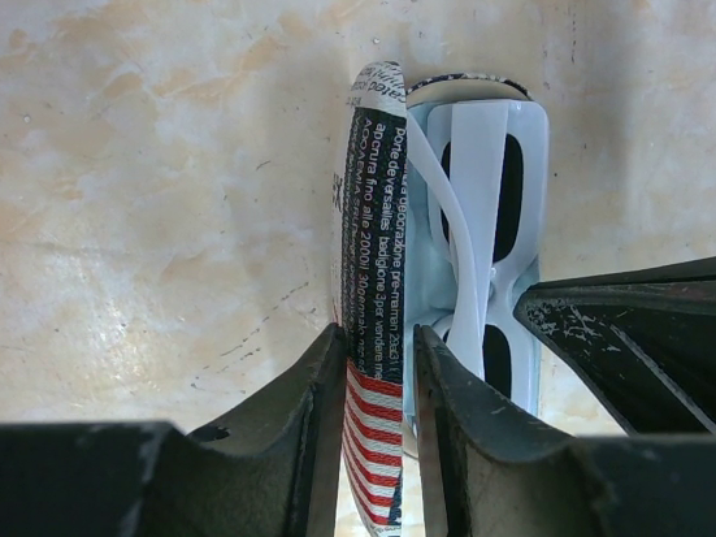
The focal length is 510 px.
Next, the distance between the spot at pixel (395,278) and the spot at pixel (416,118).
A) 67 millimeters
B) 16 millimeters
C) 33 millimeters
A

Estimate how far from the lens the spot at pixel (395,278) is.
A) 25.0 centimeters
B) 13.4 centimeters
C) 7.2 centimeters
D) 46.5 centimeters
B

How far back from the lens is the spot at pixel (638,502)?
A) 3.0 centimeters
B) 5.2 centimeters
A

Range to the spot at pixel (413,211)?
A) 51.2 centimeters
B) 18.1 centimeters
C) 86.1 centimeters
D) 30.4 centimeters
B

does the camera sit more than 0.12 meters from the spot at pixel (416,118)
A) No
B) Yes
B

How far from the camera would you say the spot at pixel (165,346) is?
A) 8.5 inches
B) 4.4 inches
A

